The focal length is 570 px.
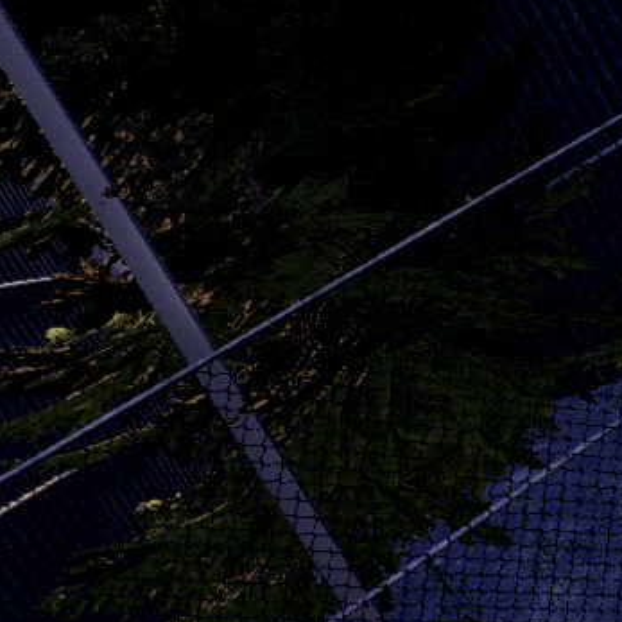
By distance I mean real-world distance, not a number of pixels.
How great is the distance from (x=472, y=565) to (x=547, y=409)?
232 centimetres

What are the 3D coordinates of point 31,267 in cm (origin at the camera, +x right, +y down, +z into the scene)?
(-466, -71, 1082)

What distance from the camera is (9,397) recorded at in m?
9.20

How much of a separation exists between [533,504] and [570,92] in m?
5.24

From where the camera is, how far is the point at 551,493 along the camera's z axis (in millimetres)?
5993

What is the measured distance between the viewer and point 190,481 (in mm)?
11179

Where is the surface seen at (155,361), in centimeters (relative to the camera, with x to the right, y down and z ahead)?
(-135, 47, 548)

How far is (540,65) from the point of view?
726 cm

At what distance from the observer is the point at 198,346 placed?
3802 millimetres

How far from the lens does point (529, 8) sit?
7174 millimetres

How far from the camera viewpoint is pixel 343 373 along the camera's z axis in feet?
16.0

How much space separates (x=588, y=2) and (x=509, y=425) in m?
5.66

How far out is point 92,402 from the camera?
20.3 ft

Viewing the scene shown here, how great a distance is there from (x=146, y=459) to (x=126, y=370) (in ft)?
14.6

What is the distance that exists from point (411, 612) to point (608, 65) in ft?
22.5

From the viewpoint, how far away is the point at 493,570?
209 inches

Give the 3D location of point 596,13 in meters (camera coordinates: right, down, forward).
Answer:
(3.60, -3.72, 6.81)
